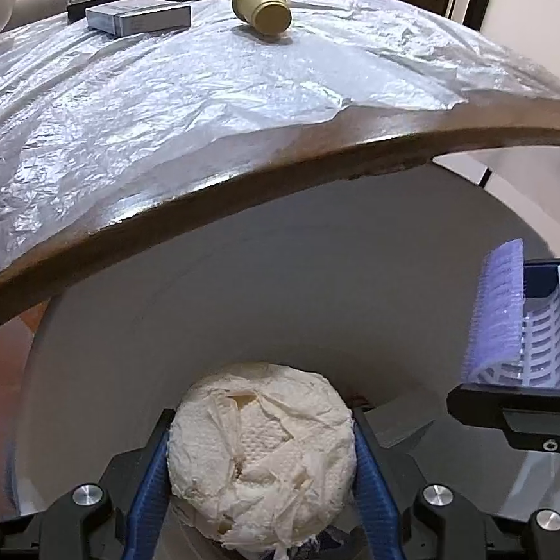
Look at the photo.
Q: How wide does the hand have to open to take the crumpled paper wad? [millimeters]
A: 49
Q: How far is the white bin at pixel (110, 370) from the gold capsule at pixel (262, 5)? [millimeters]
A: 218
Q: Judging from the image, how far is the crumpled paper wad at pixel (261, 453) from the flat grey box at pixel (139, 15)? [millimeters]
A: 257
